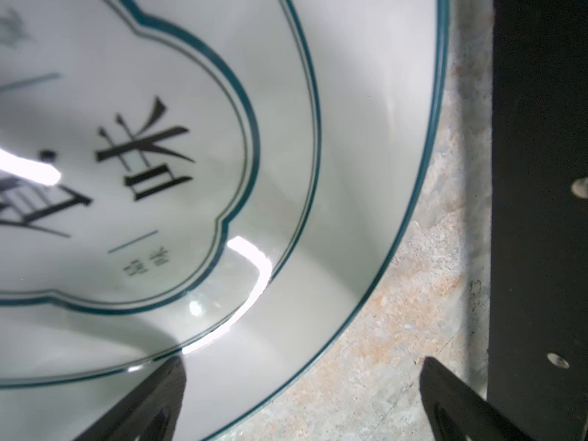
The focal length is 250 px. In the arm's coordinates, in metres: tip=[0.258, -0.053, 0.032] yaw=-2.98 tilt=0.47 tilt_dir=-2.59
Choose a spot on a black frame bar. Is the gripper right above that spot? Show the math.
Black frame bar: at (564, 114)
Going straight down, the gripper lands at: (272, 322)
Error right in the picture ~ 0.098 m
Error up in the picture ~ 0.087 m
Picture right, in the arm's axes = (cos(yaw), sin(yaw)) = (cos(-2.98), sin(-2.98)) = (-0.987, -0.161)
Picture up, in the arm's axes = (-sin(yaw), cos(yaw)) = (0.161, -0.987)
Move = error right * picture right + error up * picture up = 0.098 * (-0.987, -0.161) + 0.087 * (0.161, -0.987) = (-0.083, -0.102) m
Target = tip + move = (0.258, -0.053) + (-0.083, -0.102) = (0.175, -0.155) m
Length of the move = sqrt((-0.083)**2 + (-0.102)**2) = 0.132 m
Lined up (within 0.02 m)? 0.132 >= 0.02, so no
